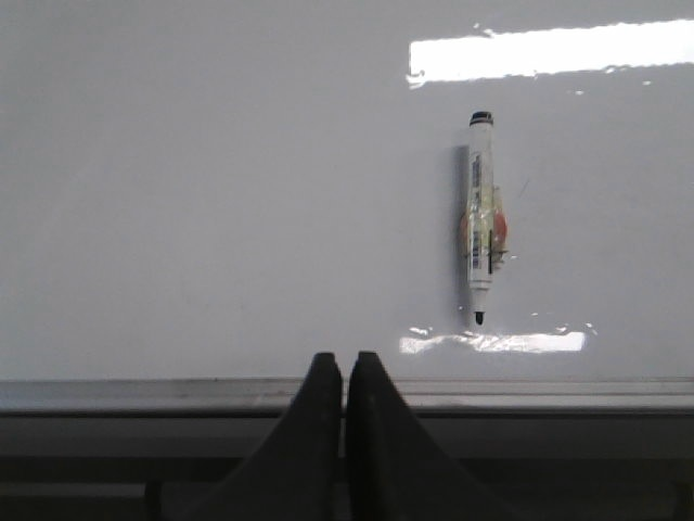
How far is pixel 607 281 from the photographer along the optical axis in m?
0.350

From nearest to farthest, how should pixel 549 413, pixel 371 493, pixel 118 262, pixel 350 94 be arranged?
pixel 371 493 < pixel 549 413 < pixel 118 262 < pixel 350 94

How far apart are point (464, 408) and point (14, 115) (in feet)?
1.197

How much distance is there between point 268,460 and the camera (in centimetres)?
7.3

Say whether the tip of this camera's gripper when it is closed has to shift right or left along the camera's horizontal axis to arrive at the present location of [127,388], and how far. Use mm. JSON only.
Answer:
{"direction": "left", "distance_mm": 138}

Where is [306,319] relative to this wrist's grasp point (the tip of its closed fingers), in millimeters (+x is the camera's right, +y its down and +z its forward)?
(-27, 20, 231)

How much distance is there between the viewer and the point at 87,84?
1.260 ft

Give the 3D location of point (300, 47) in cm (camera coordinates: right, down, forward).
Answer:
(-3.4, -13.8, 38.8)

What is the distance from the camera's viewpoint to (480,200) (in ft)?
1.108

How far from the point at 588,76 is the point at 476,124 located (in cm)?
10.0

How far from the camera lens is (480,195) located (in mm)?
338

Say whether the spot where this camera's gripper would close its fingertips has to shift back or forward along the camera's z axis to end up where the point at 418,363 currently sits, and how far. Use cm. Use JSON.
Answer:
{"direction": "forward", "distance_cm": 22.5}

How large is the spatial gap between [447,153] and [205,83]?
0.179 metres

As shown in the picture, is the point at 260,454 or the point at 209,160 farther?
the point at 209,160

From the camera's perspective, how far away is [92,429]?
1.096 feet

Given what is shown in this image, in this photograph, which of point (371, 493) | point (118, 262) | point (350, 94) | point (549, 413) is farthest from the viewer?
point (350, 94)

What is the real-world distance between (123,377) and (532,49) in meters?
0.355

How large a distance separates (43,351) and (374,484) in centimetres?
34.2

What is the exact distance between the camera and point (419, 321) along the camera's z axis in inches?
13.64

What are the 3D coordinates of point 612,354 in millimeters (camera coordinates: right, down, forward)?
(167, 73, 340)

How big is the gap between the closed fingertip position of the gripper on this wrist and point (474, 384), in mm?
241

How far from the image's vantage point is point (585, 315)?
1.134 feet

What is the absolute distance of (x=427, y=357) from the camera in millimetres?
342

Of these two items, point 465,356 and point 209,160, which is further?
point 209,160

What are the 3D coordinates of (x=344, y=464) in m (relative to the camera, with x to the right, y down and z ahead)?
(-0.001, 0.043, 0.102)

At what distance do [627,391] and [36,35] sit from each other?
1.543 ft

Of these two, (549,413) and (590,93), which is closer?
(549,413)
